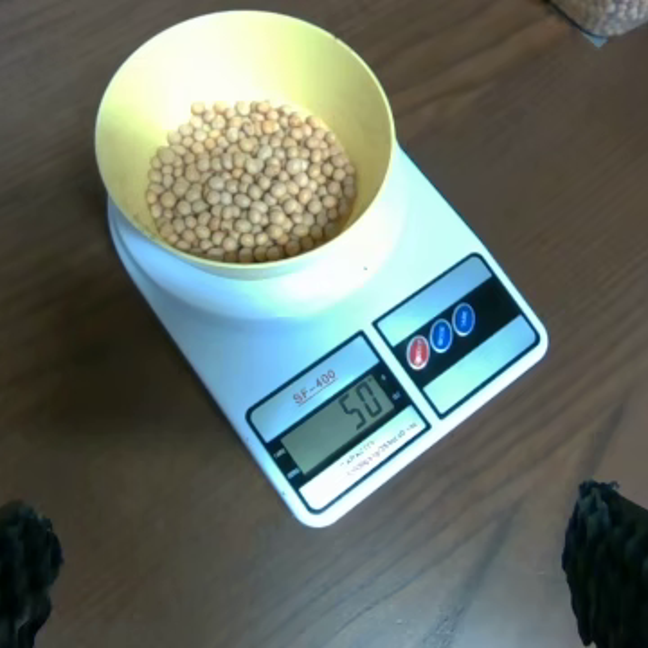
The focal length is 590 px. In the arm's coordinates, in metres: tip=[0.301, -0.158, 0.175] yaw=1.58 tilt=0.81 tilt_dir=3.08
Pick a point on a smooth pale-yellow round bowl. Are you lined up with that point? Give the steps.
Smooth pale-yellow round bowl: at (231, 56)
Where the gripper would land if lowered straight down: (277, 537)
Gap right in the picture ≈ -0.028 m
Gap up in the picture ≈ 0.204 m
Picture right, in the arm's axes = (cos(yaw), sin(yaw)) = (cos(1.58), sin(1.58)) = (-0.009, 1.000)
Picture up, in the arm's axes = (-sin(yaw), cos(yaw)) = (-1.000, -0.009)
Move = gap right × picture right + gap up × picture up = -0.028 × (-0.009, 1.000) + 0.204 × (-1.000, -0.009) = (-0.204, -0.030) m
Goal = tip + move = (0.301, -0.158) + (-0.204, -0.030) = (0.097, -0.188) m
Length of the move = √((-0.204)² + (-0.030)²) = 0.206 m
Lined up (within 0.02 m)? 0.206 ≥ 0.02, so no
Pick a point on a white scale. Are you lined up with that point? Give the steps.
White scale: at (348, 369)
Where the gripper would land if lowered straight down: (277, 537)
Gap right in the picture ≈ 0.031 m
Gap up in the picture ≈ 0.074 m
Picture right, in the arm's axes = (cos(yaw), sin(yaw)) = (cos(1.58), sin(1.58)) = (-0.009, 1.000)
Picture up, in the arm's axes = (-sin(yaw), cos(yaw)) = (-1.000, -0.009)
Move = gap right × picture right + gap up × picture up = 0.031 × (-0.009, 1.000) + 0.074 × (-1.000, -0.009) = (-0.074, 0.030) m
Goal = tip + move = (0.301, -0.158) + (-0.074, 0.030) = (0.227, -0.128) m
Length of the move = √((-0.074)² + 0.030²) = 0.080 m
Lined up (within 0.02 m)? 0.080 ≥ 0.02, so no
